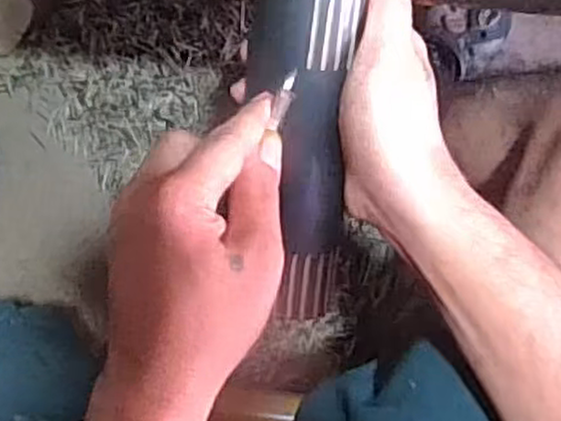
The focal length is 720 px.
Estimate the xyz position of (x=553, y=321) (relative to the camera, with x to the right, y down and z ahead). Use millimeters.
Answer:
(119, 47, 347)

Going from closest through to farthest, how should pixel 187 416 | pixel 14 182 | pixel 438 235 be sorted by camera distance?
1. pixel 187 416
2. pixel 438 235
3. pixel 14 182

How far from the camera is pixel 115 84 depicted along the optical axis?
880 millimetres

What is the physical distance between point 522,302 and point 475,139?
0.766 ft

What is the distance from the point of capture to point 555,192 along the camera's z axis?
42.3cm

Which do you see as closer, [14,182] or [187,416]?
[187,416]

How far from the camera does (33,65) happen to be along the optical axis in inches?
35.19

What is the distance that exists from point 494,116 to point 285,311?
381 mm

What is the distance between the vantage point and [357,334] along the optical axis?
0.860 meters

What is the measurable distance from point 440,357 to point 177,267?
0.203 metres

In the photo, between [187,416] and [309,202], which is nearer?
[187,416]

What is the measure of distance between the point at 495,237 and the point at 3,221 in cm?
71.7

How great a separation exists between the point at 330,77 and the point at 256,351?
1.777 ft

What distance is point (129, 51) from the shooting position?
2.857 ft

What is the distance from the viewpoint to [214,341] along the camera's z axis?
30.2 centimetres

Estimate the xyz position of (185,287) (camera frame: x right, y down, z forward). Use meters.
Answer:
(-0.039, 0.030, 0.293)

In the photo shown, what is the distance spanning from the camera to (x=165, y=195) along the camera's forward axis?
29.6 centimetres

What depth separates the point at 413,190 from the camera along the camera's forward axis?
0.355 m

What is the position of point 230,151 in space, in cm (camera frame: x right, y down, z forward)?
(-2.3, -2.7, 32.2)

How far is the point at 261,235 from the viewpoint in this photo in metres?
0.315

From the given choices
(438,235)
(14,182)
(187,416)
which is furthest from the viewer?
(14,182)

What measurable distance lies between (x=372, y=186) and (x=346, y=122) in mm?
34
